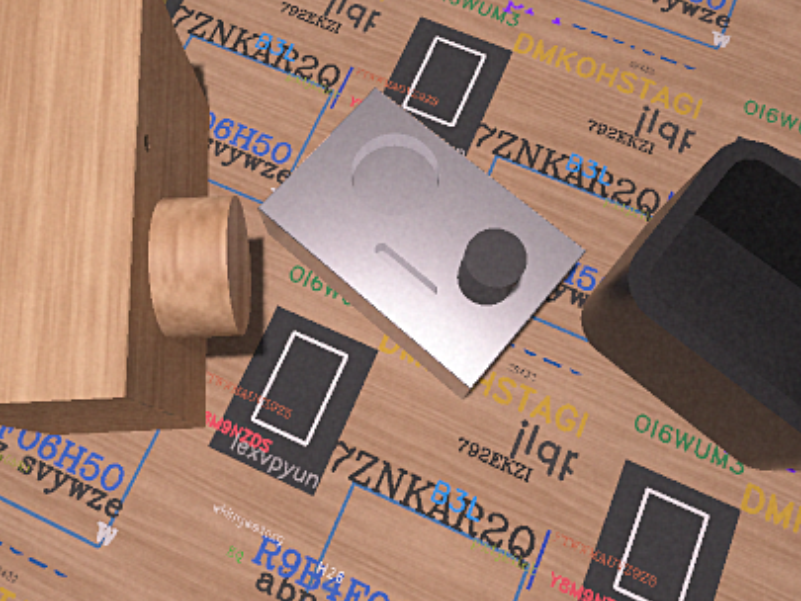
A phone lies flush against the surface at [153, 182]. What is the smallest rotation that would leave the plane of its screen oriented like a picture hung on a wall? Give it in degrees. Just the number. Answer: 0
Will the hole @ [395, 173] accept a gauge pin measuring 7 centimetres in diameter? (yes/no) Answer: No.
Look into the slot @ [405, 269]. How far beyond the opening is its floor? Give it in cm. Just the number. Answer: 1
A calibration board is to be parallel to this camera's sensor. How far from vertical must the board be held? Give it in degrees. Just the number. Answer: 76
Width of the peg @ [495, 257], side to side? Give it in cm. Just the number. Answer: 2
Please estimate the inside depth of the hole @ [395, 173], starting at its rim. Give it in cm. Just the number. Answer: 1
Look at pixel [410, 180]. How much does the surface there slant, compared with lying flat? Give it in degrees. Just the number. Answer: 0
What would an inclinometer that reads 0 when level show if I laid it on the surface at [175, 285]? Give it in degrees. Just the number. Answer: 30
